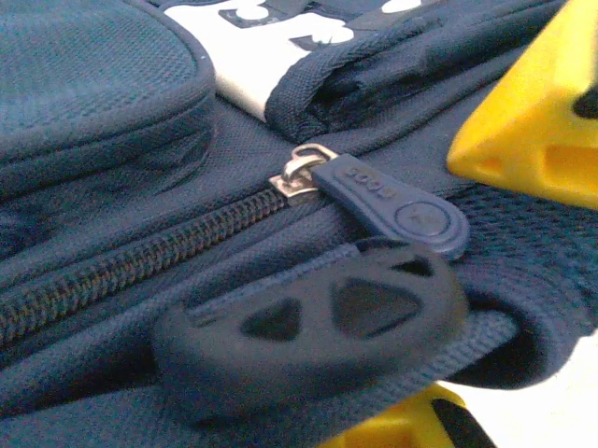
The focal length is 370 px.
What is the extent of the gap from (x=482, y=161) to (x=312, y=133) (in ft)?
0.155

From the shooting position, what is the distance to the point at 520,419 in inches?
6.61

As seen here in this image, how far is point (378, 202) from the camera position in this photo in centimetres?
6.8

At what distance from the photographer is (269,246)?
69 millimetres

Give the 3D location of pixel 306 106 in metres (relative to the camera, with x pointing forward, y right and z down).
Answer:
(0.101, 0.001, -0.032)

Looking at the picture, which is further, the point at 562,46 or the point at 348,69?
the point at 348,69

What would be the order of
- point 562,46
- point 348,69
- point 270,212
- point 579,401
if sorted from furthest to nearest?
point 579,401
point 348,69
point 270,212
point 562,46

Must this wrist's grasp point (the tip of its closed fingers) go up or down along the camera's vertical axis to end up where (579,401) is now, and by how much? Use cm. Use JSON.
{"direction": "down", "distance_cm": 5.3}

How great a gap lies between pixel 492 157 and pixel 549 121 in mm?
13

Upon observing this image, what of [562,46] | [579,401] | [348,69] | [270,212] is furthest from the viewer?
[579,401]

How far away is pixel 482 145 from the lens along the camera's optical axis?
0.218 ft

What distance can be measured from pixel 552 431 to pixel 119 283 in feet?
0.653

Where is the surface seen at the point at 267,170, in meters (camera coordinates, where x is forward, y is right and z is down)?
(0.084, -0.008, -0.012)

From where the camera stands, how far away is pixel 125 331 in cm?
6.1

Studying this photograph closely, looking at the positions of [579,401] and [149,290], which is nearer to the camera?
[149,290]

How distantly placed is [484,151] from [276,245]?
0.042 m

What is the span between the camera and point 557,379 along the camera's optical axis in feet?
0.602

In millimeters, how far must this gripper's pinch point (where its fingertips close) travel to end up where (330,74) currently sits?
78

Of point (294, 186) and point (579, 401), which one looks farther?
point (579, 401)

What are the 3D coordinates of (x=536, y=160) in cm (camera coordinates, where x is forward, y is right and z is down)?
(6.1, 3.9, -1.1)

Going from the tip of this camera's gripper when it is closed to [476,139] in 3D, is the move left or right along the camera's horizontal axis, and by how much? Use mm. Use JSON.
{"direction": "right", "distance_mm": 31}

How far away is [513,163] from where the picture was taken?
6.4 cm

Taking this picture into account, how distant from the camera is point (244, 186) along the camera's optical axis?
80 mm

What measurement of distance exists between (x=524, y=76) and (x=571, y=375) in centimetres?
19.1

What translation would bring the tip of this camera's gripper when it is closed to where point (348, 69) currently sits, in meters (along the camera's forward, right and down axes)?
(0.011, 0.011, -0.079)

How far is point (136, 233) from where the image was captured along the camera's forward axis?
2.87 inches
